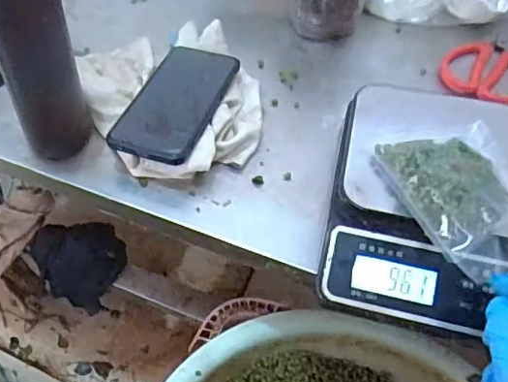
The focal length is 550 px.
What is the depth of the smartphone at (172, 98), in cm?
53.2
